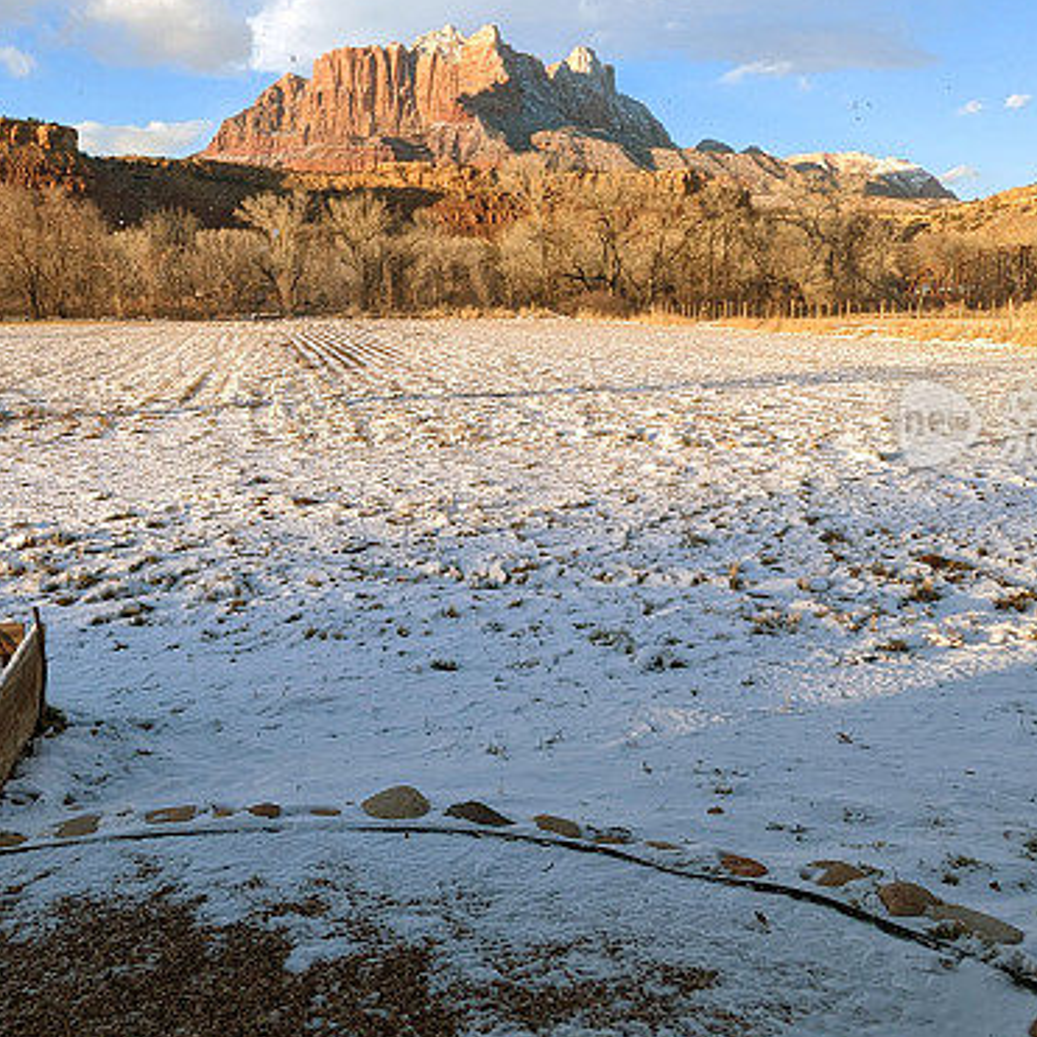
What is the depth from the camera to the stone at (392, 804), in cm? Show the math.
Edge pixels: (360, 806), (432, 806)
Real size across the view: about 39.6 cm
Size in pixels = 432 - 360 = 72 px
Focal length: about 930 px
Distance from the camera = focal length * real size / size in pixels = 930 * 39.6 / 72 = 511.5 cm
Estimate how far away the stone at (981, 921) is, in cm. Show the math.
Edge pixels: (930, 909), (1021, 941)
Real size across the view: about 41.6 cm
Size in pixels = sqrt((1021 - 930)^2 + (941 - 909)^2) = 96 px
Distance from the camera = focal length * real size / size in pixels = 930 * 41.6 / 96 = 403.0 cm
